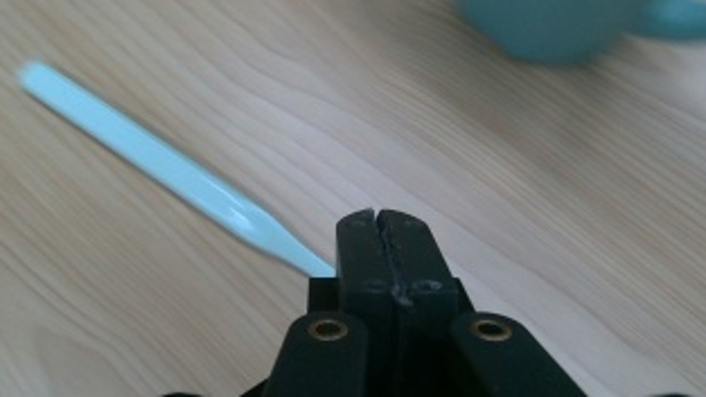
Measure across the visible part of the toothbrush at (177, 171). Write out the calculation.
Physical size ≈ 1.3 cm
Edges: (167, 187), (187, 157)
Size in the image = √((187 − 167)² + (187 − 157)²) = 36 px
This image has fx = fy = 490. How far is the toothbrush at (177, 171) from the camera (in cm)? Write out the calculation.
Depth = focal length × physical size / size in the image = 490 × 1.3 / 36 = 17.7 cm
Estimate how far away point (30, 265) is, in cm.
16.6
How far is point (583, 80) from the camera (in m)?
0.18
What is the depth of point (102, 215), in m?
0.17
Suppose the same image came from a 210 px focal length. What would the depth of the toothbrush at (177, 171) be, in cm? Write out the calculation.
Depth = focal length × physical size / size in the image = 210 × 1.3 / 36 = 7.6 cm
